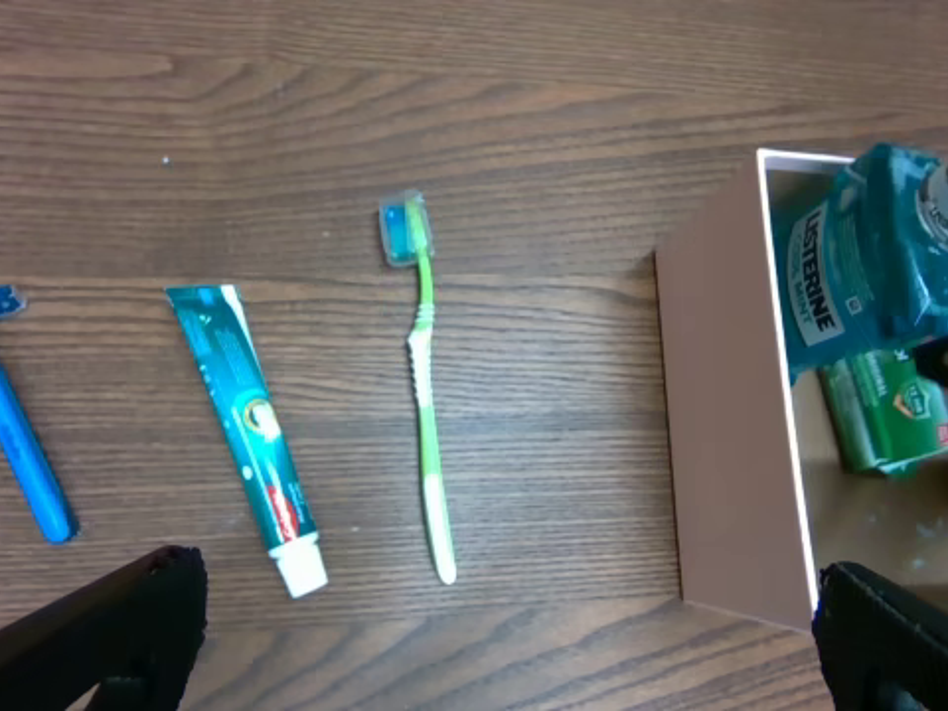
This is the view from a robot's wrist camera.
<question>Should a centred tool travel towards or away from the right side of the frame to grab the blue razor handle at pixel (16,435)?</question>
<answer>Away from</answer>
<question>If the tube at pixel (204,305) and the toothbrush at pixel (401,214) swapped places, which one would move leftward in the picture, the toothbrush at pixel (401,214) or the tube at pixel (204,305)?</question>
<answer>The toothbrush</answer>
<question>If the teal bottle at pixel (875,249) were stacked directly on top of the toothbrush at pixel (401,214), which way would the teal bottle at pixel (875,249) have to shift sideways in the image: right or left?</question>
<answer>Left</answer>
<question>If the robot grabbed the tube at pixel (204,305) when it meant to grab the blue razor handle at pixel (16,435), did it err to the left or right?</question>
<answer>Right</answer>
